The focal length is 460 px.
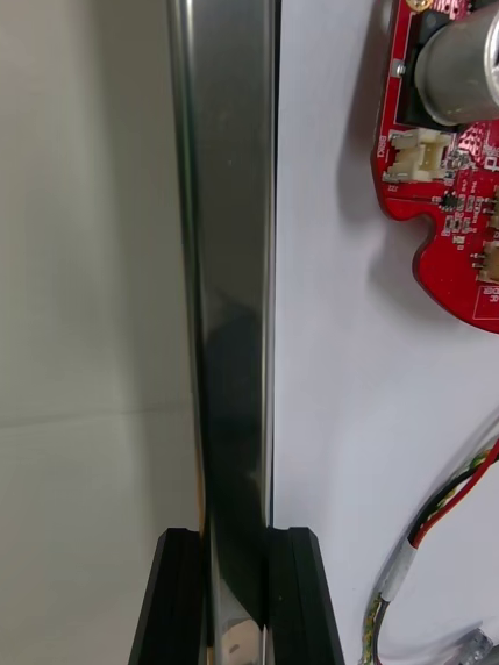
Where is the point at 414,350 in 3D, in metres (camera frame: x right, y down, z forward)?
(0.050, 0.005, 0.141)

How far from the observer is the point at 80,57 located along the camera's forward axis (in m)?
0.09

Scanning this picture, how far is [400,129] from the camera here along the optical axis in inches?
4.05

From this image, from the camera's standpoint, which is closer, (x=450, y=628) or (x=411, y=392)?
(x=411, y=392)

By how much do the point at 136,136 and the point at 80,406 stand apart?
0.232 feet

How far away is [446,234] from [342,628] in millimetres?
177

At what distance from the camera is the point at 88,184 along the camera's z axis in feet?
0.32

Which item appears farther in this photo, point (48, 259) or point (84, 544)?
point (84, 544)

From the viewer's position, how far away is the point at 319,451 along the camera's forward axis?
0.15 m

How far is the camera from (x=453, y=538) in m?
0.19

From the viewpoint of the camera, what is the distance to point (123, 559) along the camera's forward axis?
0.503ft

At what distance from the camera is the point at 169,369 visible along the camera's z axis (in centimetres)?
12.4

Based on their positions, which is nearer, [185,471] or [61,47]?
[61,47]

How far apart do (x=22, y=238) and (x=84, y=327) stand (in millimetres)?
25

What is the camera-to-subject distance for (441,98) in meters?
0.10

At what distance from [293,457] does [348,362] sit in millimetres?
37

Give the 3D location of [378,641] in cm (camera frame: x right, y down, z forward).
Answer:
(6.0, 14.4, 21.8)

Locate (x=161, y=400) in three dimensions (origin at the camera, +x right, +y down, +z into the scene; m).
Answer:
(-0.025, 0.019, 0.128)

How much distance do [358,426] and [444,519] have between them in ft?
0.23

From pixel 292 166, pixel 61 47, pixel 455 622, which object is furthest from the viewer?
pixel 455 622

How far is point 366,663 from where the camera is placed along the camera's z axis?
22.0cm

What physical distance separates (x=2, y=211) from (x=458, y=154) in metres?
0.10

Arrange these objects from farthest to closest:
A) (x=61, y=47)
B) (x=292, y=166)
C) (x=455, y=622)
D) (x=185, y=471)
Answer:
1. (x=455, y=622)
2. (x=185, y=471)
3. (x=292, y=166)
4. (x=61, y=47)
